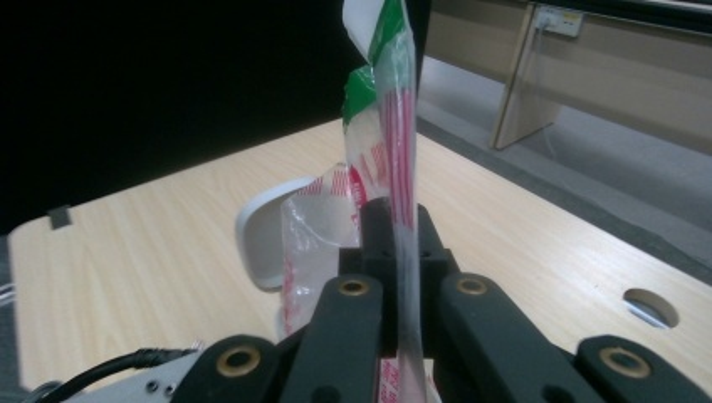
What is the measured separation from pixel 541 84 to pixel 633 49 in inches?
14.05

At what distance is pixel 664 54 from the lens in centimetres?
134.4

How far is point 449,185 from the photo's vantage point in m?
0.56

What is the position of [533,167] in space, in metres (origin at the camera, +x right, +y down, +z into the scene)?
(0.917, -0.176, 1.877)

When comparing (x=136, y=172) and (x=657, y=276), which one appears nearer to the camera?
(x=657, y=276)

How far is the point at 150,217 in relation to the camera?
476mm

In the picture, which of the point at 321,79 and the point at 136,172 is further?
the point at 321,79

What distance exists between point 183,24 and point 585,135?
2.23 metres

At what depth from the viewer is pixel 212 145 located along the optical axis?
838 millimetres

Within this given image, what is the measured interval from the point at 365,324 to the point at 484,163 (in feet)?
6.41

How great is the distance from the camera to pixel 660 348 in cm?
35.0

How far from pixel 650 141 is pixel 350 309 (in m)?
2.69

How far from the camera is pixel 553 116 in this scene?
2.12 metres

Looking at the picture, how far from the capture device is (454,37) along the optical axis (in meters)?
1.85

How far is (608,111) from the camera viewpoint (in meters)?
1.55

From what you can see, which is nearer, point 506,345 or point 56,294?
point 506,345

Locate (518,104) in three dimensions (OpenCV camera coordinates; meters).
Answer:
(0.814, -0.482, 1.819)

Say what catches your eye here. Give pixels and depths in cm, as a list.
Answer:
- raised lid (264, 240): 23.5 cm
